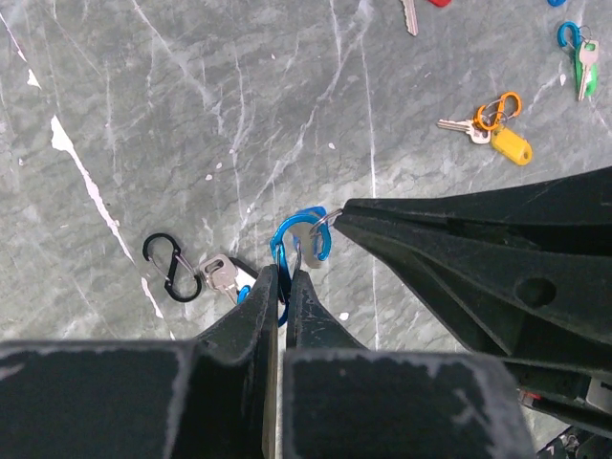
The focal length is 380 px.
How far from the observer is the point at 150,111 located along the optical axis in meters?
0.24

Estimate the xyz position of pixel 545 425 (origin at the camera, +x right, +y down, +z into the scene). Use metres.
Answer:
(0.235, 0.189, 0.362)

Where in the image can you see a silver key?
(217,274)

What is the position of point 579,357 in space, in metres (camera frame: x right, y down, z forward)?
(0.075, 0.034, 0.101)

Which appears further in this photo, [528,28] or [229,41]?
[528,28]

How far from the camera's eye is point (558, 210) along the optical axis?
0.10m

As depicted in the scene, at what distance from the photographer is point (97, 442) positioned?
1.31 inches

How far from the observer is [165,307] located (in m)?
0.25

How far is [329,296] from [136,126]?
0.18m

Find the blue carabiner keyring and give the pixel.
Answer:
[320,251]

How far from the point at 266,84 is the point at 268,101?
0.01 m

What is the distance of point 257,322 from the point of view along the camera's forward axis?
3.53 inches

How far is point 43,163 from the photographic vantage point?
0.748ft

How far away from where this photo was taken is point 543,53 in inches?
13.30

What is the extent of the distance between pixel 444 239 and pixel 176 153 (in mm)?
194

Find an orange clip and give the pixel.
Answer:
(494, 124)

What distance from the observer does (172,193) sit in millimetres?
251

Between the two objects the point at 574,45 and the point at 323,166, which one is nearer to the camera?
the point at 323,166

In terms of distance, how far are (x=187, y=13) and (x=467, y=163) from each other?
24.4 centimetres

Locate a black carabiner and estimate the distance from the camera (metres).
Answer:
(169, 267), 0.253 metres

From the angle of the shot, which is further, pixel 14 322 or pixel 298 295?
pixel 14 322

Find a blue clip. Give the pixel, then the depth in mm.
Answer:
(579, 60), 343 mm
